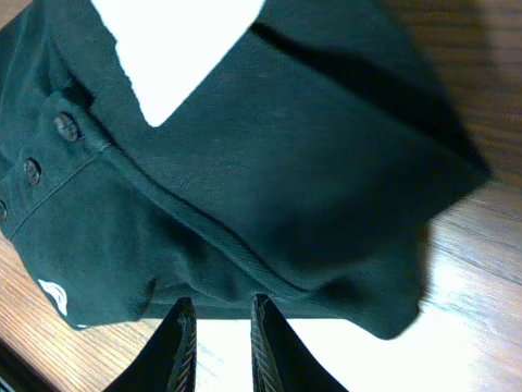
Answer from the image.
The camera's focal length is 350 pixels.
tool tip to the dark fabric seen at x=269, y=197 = 4.7 cm.
